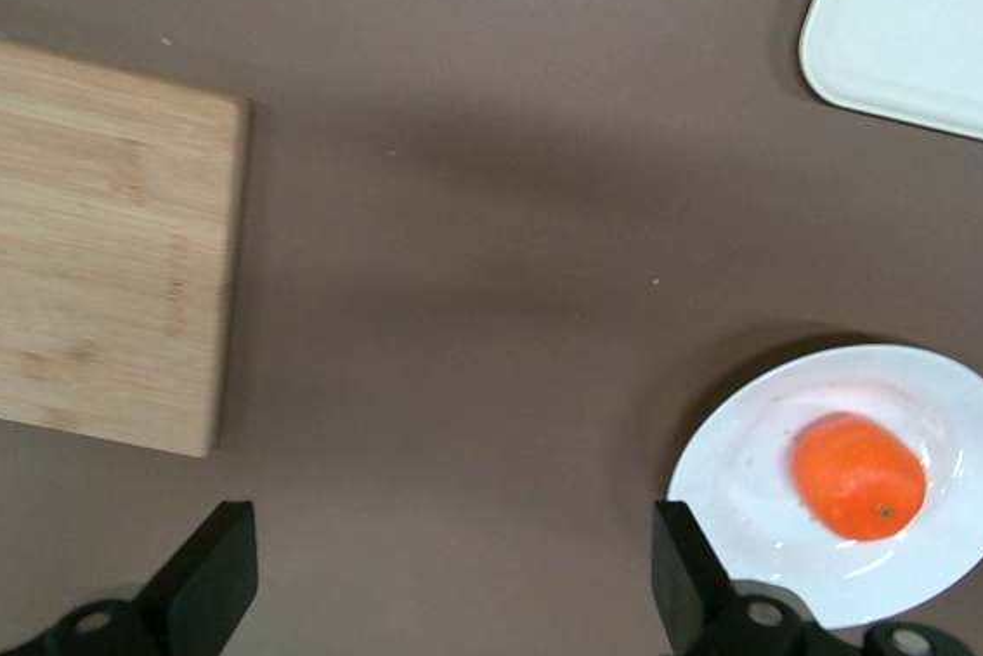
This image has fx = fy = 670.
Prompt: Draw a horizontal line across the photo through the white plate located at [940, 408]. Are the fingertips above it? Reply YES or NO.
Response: NO.

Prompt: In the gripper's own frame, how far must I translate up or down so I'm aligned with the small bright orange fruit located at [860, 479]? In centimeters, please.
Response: The gripper should go 8.0 centimeters down.

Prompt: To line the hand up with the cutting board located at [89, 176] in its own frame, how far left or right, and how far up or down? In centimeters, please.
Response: Move 21.8 centimeters left and 9.1 centimeters up.

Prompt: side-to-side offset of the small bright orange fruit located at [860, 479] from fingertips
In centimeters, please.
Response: From here, 21.5 centimeters right.

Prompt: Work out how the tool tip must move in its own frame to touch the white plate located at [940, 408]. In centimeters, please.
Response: You'd move 29.0 centimeters right, 5.4 centimeters down and 25.4 centimeters forward.

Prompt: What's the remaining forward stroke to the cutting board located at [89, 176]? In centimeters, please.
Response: 21.6 centimeters along the approach axis.

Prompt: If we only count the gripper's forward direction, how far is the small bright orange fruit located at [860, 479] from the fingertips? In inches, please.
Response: 8.1 inches forward.

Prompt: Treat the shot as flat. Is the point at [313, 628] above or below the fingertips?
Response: In the shot, the point at [313, 628] is below the fingertips.

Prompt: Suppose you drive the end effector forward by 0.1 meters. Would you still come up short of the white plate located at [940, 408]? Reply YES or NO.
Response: YES

